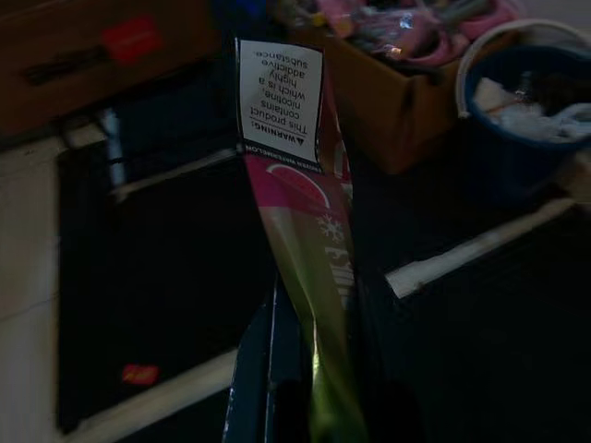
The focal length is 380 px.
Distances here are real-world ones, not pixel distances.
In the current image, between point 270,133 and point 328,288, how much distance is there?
1.72 inches

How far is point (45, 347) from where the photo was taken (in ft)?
2.814

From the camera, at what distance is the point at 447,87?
2.655 feet

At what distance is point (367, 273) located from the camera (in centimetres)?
8.5

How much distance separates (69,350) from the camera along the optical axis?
33.29 inches

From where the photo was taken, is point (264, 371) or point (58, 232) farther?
point (58, 232)

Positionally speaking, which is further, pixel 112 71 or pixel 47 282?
pixel 47 282

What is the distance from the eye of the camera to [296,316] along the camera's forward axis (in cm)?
7.4

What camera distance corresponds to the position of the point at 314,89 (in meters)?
0.097

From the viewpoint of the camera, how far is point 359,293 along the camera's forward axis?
80 millimetres

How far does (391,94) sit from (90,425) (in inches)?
36.34

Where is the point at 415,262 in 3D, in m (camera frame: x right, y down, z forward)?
(0.274, 0.104, 0.861)

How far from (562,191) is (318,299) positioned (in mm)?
1070

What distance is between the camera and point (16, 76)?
24.70 inches

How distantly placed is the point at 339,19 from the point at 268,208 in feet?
3.018

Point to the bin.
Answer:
(507, 148)

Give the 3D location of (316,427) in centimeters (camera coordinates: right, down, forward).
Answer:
(0.3, 3.6, 6.3)

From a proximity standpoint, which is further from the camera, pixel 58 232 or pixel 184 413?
pixel 58 232
